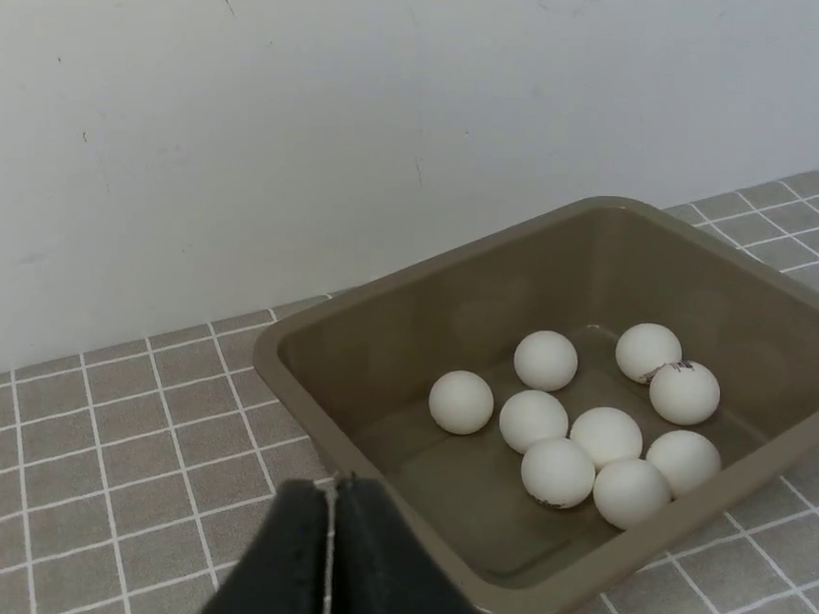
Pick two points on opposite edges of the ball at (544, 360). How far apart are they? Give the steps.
Actual span ≈ 4.0 cm
Endpoints: (513, 360), (577, 360)
Apparent span = 577 - 513 = 64 px
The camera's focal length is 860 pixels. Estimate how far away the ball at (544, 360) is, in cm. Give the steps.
Distance from the camera = focal length · actual span / apparent span = 860 · 4.0 / 64 = 53.8 cm
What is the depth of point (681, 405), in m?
0.518
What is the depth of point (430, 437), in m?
0.535
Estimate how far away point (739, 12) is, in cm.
64.5
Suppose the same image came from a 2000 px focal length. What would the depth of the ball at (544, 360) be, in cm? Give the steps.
Distance from the camera = focal length · actual span / apparent span = 2000 · 4.0 / 64 = 125.0 cm
